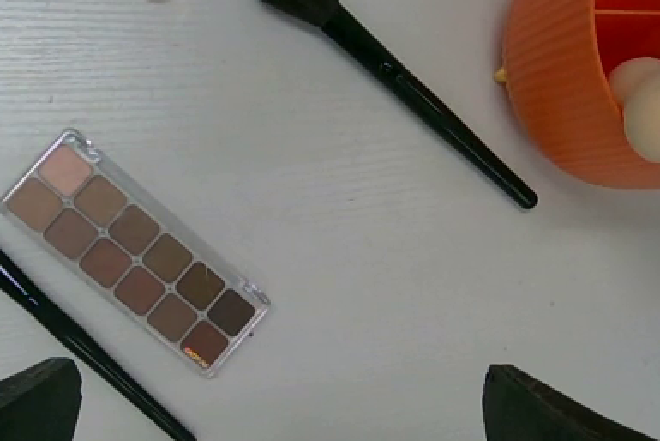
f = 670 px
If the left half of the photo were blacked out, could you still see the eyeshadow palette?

no

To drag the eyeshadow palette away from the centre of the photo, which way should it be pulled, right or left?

left

